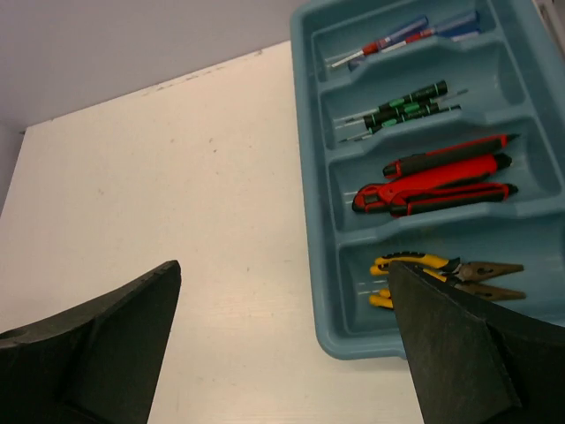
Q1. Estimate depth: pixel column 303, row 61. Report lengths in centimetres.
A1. 49.5 centimetres

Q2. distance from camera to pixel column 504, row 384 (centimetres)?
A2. 7.1 centimetres

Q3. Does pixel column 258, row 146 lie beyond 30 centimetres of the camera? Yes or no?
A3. Yes

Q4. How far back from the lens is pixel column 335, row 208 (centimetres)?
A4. 44.8 centimetres

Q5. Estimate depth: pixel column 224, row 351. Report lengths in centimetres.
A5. 48.7 centimetres

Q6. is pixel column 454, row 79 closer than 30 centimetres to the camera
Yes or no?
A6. No

